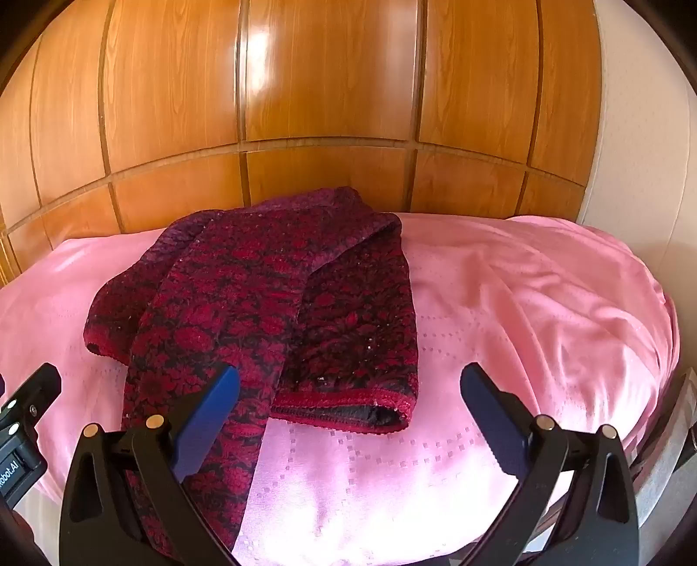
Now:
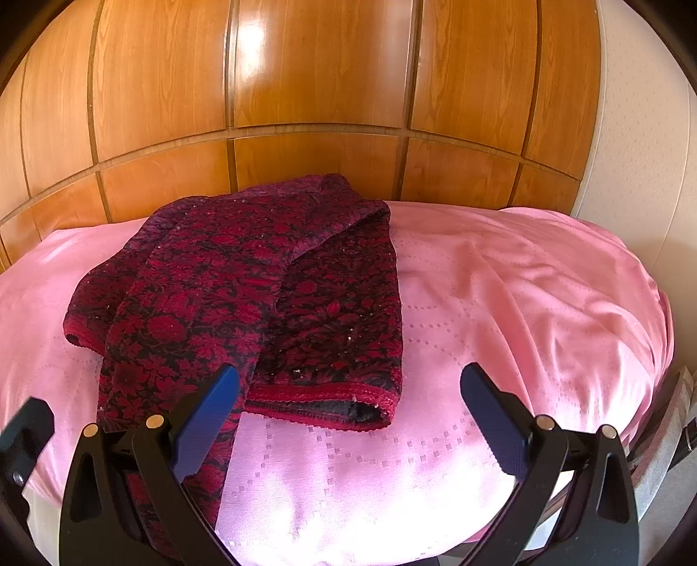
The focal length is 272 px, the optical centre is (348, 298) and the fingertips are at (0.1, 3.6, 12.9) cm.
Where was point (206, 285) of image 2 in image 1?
[230, 298]
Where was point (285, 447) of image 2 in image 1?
[308, 450]
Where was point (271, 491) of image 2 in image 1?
[295, 492]
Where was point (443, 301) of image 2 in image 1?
[454, 310]
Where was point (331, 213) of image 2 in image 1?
[345, 227]
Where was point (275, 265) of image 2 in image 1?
[295, 279]
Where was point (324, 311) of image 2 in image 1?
[343, 322]
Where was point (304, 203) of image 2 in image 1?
[319, 218]
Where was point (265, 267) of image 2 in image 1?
[286, 281]
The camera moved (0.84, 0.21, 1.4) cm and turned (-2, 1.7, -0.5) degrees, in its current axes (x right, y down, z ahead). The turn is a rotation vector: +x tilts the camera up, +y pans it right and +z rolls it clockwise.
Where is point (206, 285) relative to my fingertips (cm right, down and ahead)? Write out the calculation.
Match in image 1: (230, 298)
Lens distortion: too large to triangulate
Depth ≈ 20.2 cm
Right of the camera ≈ -11.8 cm
Down from the camera ≈ -1.1 cm
Offset = (right, down, depth) - fingertips = (-11.8, -1.1, 20.2) - (0.1, 3.6, 12.9) = (-11.9, -4.7, 7.3) cm
Between the fingers? no
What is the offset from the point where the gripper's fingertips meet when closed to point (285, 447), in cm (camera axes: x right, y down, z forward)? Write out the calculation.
Match in image 1: (308, 450)
Lens distortion: too large to triangulate
Depth ≈ 16.4 cm
Right of the camera ≈ -4.4 cm
Down from the camera ≈ 10.3 cm
Offset = (right, down, depth) - fingertips = (-4.4, 10.3, 16.4) - (0.1, 3.6, 12.9) = (-4.5, 6.7, 3.5) cm
Between the fingers? no
